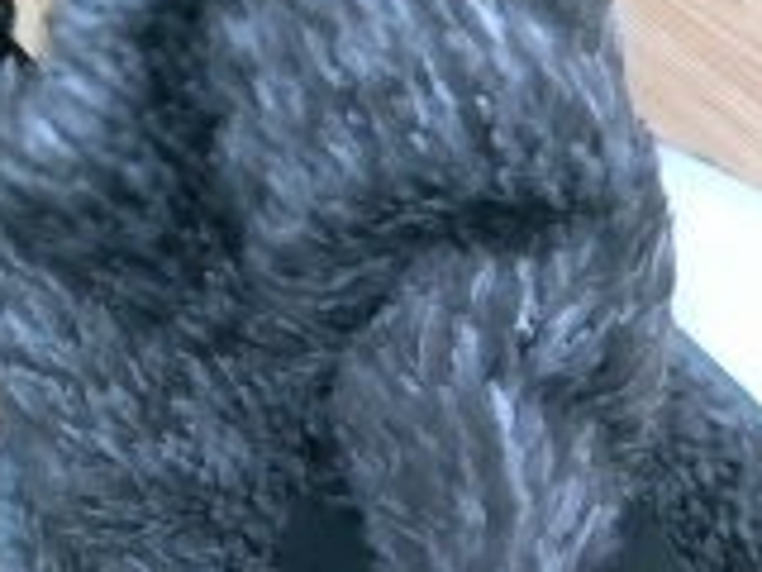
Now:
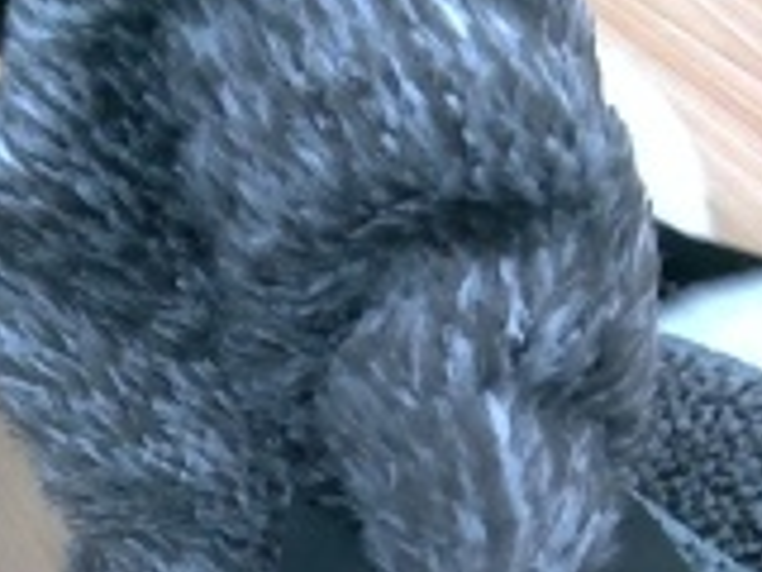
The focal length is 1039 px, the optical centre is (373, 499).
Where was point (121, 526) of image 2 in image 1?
moved
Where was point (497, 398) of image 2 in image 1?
moved
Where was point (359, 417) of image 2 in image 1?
moved
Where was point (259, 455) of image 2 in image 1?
moved
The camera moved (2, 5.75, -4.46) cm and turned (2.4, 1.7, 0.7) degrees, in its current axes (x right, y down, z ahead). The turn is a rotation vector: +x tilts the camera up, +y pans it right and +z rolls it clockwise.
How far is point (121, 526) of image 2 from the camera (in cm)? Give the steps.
Match in image 1: it moved, so can't triangulate
Depth ~ 11.7 cm
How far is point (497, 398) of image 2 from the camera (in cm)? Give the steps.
Match in image 1: it moved, so can't triangulate
Depth ~ 8.3 cm
